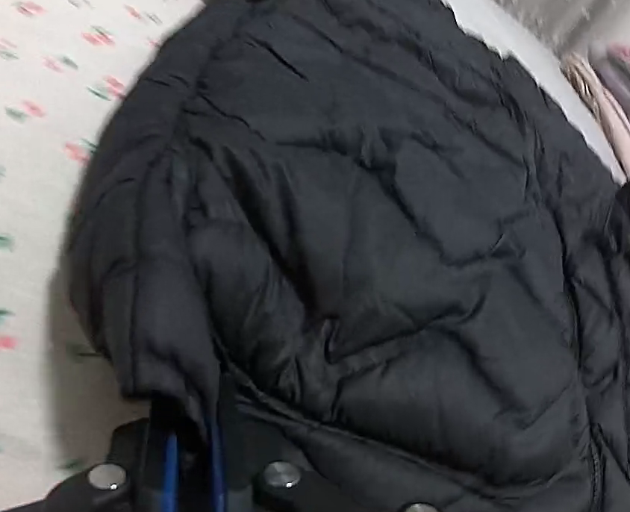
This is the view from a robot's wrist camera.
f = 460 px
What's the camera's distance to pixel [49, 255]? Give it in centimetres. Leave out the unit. 12.3
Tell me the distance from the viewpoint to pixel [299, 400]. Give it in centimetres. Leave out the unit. 13.1
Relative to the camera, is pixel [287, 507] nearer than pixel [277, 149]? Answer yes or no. yes
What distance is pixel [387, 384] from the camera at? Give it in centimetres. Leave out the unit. 14.0
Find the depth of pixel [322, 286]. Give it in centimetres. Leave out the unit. 14.7
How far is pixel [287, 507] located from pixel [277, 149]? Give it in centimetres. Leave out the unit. 13.1
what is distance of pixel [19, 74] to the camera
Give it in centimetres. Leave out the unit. 14.3
